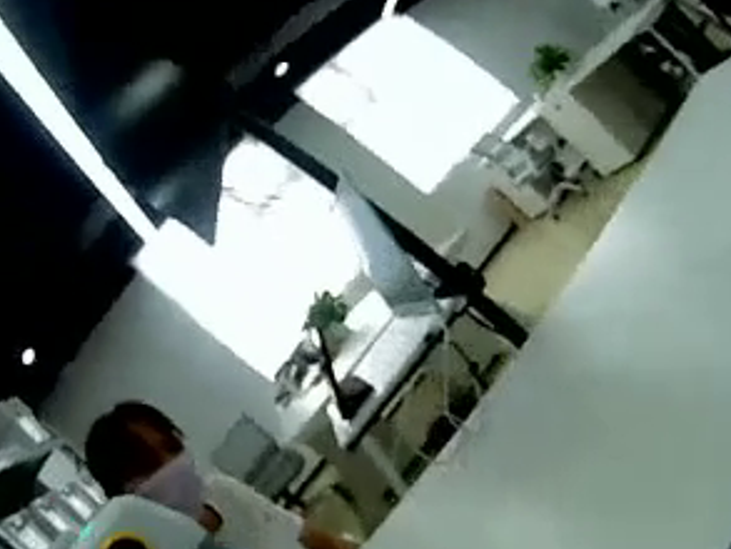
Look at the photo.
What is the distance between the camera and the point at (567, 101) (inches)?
138.6in from the camera.
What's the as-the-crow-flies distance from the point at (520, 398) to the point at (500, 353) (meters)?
Close to 2.391m.
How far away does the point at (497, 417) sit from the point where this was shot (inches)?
24.1in, roughly.
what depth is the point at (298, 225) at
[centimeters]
Looks like 428.7cm.
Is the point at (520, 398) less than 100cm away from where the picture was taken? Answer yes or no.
yes
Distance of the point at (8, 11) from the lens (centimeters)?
Approximately 136.0cm.
